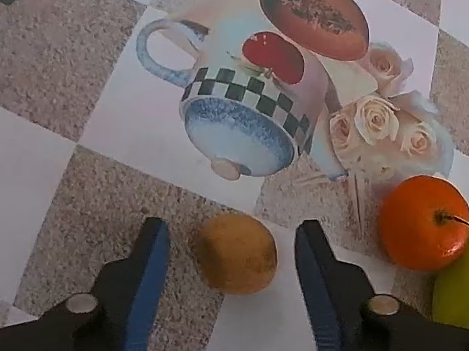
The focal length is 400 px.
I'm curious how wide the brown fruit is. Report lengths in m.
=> I'd say 0.027 meters.
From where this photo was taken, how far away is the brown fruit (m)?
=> It's roughly 0.114 meters from the lens.
